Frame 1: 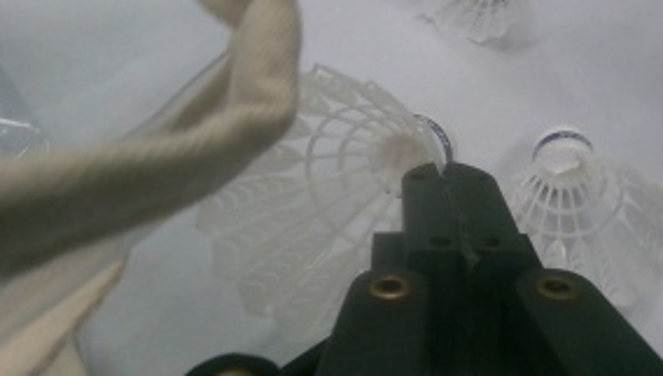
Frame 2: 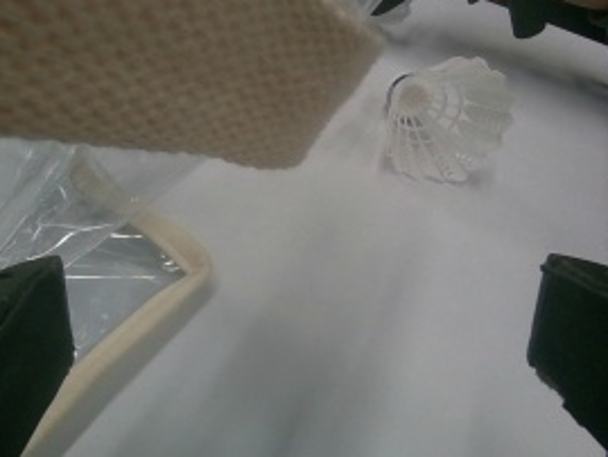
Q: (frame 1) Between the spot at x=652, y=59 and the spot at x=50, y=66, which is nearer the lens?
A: The spot at x=50, y=66.
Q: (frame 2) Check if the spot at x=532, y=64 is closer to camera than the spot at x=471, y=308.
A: Nope.
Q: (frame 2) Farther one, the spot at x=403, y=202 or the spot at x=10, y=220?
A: The spot at x=403, y=202.
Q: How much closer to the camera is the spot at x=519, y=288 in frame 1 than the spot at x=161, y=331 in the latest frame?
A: 3.4 inches.
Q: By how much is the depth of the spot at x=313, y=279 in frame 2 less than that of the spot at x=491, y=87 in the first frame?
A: 2.6 inches.
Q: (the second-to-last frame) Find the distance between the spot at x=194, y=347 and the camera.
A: Roughly 6.4 inches.
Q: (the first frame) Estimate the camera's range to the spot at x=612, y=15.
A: Roughly 12.6 inches.
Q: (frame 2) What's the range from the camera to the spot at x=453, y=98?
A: Roughly 11.1 inches.
